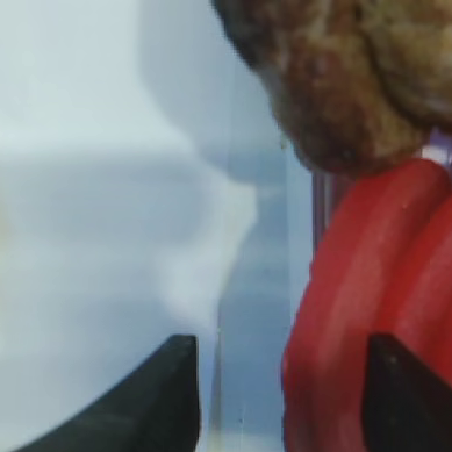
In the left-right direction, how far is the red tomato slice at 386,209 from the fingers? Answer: My estimate is 2.0 cm to the right.
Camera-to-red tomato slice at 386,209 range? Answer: Estimated at 11.1 cm.
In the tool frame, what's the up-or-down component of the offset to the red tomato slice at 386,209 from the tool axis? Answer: About 3.7 cm up.
